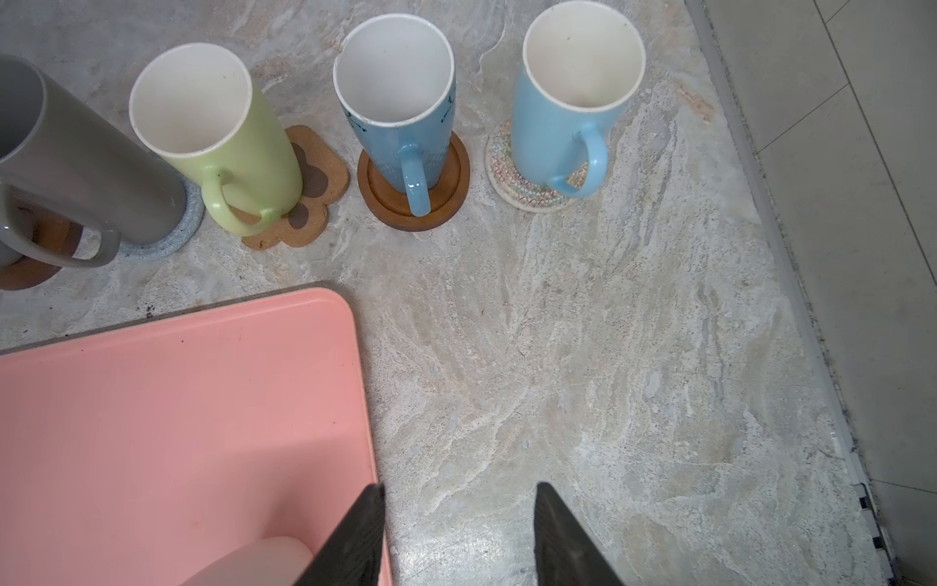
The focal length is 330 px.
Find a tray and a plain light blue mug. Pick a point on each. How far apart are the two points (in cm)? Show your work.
Tray: pixel (187, 430), depth: about 28.7 cm
Plain light blue mug: pixel (583, 47), depth: about 25.0 cm
Offset in the image plane: about 43.6 cm
Depth offset = 28.7 - 25.0 = 3.7 cm
Total distance = sqrt(offset in the image plane^2 + depth offset^2) = sqrt(43.6^2 + 3.7^2) = 43.8 cm
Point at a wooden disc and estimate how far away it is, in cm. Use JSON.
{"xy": [388, 204], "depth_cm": 31.6}
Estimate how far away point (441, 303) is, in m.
0.306
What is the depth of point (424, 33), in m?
0.230
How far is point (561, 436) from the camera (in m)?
0.283
